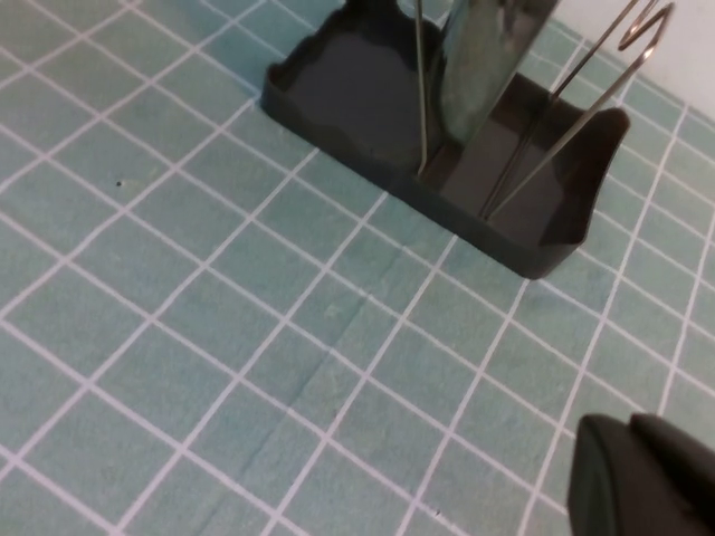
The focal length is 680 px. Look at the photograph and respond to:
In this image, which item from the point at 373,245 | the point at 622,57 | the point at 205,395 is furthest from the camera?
the point at 622,57

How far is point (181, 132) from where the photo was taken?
0.371 m

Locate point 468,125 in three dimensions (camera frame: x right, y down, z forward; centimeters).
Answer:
(5.7, -7.9, 34.2)

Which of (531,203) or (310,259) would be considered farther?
(531,203)

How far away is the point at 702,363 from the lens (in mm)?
405

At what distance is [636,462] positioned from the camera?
0.097 m

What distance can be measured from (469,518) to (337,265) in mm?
140

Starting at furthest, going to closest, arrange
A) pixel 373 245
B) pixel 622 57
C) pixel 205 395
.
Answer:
1. pixel 622 57
2. pixel 373 245
3. pixel 205 395

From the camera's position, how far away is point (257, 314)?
32.9 cm

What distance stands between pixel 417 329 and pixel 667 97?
0.332 metres

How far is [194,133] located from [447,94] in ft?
0.459

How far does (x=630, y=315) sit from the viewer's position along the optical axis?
1.335ft

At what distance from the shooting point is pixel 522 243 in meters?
0.381

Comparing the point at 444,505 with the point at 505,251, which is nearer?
the point at 444,505

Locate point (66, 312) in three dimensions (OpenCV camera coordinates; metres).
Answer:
(-0.127, 0.013, 0.300)

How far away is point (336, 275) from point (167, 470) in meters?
0.130

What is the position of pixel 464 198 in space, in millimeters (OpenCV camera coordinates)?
(67, -52, 414)

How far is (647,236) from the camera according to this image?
0.449 m

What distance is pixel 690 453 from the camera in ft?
0.326

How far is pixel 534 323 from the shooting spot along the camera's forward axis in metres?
0.381

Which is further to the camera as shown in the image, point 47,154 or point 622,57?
point 622,57

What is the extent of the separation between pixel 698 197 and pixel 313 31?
0.294 meters

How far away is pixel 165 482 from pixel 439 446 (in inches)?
4.95
